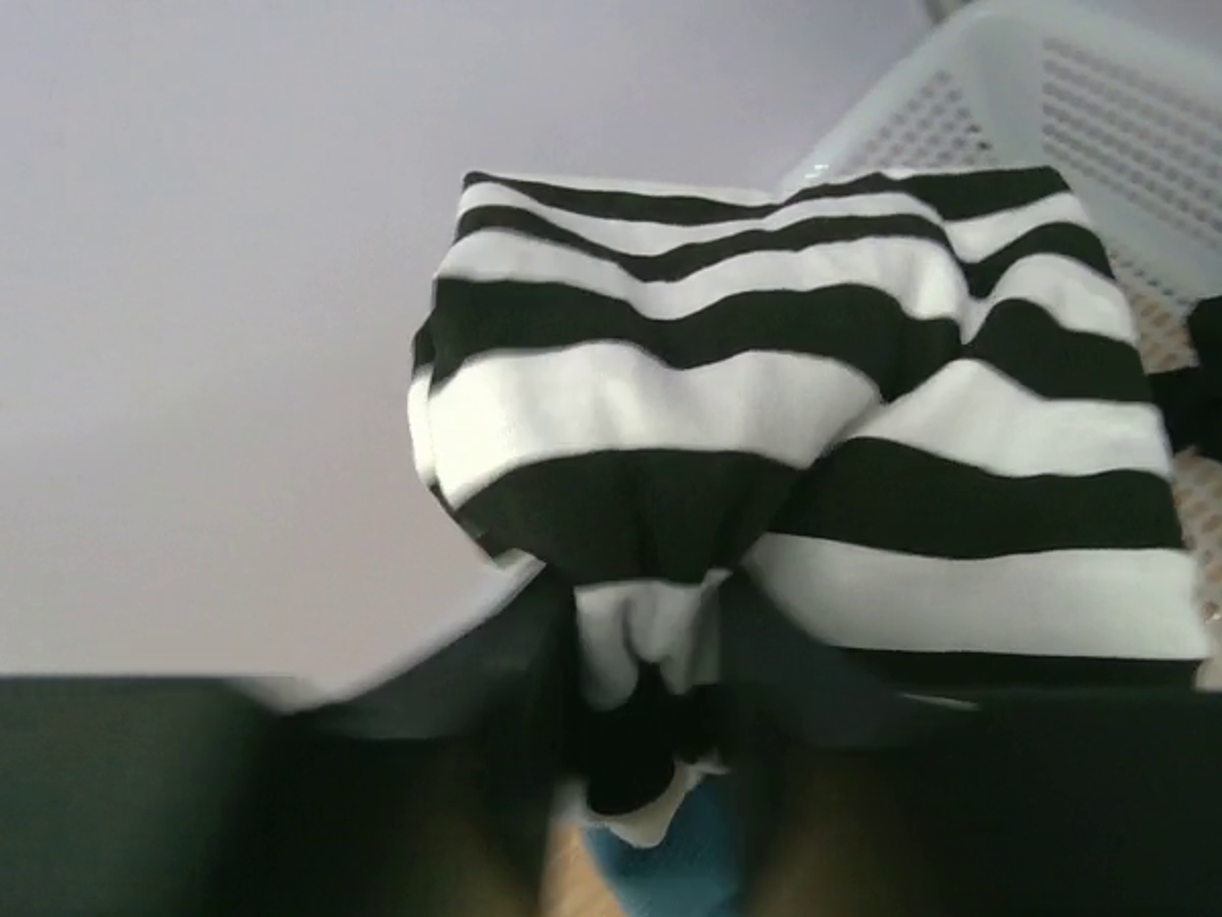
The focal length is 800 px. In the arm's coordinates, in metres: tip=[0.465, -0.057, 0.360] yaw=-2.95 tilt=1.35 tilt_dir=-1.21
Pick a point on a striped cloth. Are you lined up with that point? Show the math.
Striped cloth: at (862, 392)
Going straight down, the gripper lands at: (639, 570)
Error right in the image ≈ 0.050 m
Error up in the image ≈ 0.016 m
Image right, in the arm's axes = (cos(yaw), sin(yaw)) = (cos(-2.95), sin(-2.95)) = (-0.982, -0.190)
Image up, in the arm's axes = (-sin(yaw), cos(yaw)) = (0.190, -0.982)
Move = error right × image right + error up × image up = 0.050 × (-0.982, -0.190) + 0.016 × (0.190, -0.982) = (-0.046, -0.025) m
New position = tip + move = (0.465, -0.057) + (-0.046, -0.025) = (0.419, -0.082) m
Distance to move = √((-0.046)² + (-0.025)²) = 0.052 m
Lined up (within 0.02 m)? 0.052 ≥ 0.02, so no
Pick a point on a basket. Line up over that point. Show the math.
Basket: at (1178, 147)
Going straight down, the gripper lands at: (639, 570)
Error right in the image ≈ 0.119 m
Error up in the image ≈ 0.255 m
Image right, in the arm's axes = (cos(yaw), sin(yaw)) = (cos(-2.95), sin(-2.95)) = (-0.982, -0.190)
Image up, in the arm's axes = (-sin(yaw), cos(yaw)) = (0.190, -0.982)
Move = error right × image right + error up × image up = 0.119 × (-0.982, -0.190) + 0.255 × (0.190, -0.982) = (-0.068, -0.273) m
New position = tip + move = (0.465, -0.057) + (-0.068, -0.273) = (0.397, -0.330) m
Distance to move = √((-0.068)² + (-0.273)²) = 0.281 m
Lined up before moving (within 0.02 m)? 0.281 ≥ 0.02, so no
